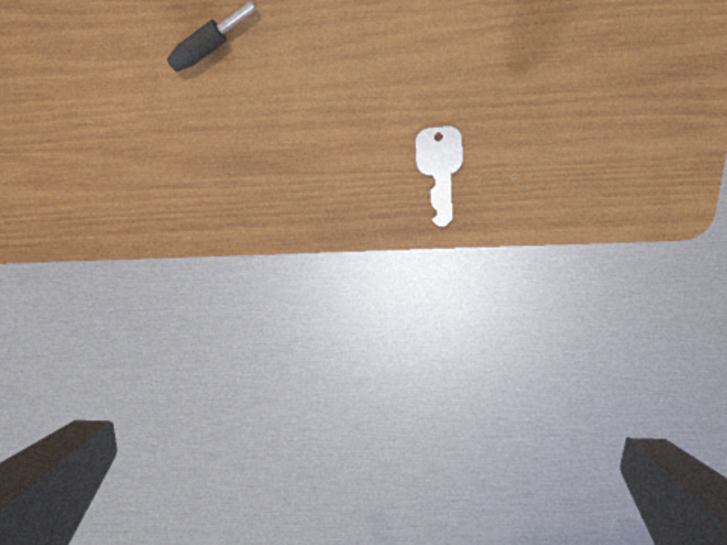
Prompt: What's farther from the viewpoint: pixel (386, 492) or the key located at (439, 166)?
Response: The more distant is pixel (386, 492).

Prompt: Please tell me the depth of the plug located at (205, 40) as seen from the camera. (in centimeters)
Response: 23.1cm from the camera.

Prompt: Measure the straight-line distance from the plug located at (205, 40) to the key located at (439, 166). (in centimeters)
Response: Around 11.0cm.

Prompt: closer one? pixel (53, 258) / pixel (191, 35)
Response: It's pixel (191, 35).

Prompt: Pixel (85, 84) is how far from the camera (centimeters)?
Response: Close to 25.0cm.

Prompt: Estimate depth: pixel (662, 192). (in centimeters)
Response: Estimated at 24.7cm.

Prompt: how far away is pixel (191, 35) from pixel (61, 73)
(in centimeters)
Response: It comes to 6.6cm.

